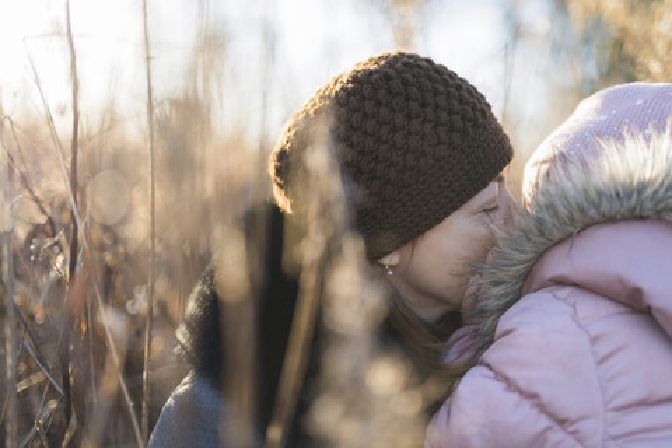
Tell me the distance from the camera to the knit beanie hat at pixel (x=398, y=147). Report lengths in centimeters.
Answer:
Approx. 91.5 centimetres
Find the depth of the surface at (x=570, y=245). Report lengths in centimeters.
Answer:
Approx. 83.4 centimetres
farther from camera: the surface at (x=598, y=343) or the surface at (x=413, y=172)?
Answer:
The surface at (x=413, y=172)
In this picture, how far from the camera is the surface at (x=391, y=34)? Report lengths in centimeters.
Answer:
Approx. 118.5 centimetres
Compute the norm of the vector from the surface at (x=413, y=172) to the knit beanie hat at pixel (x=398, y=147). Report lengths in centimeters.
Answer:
Approx. 3.2 centimetres
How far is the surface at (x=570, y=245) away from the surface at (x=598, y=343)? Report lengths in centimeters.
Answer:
Approx. 9.8 centimetres
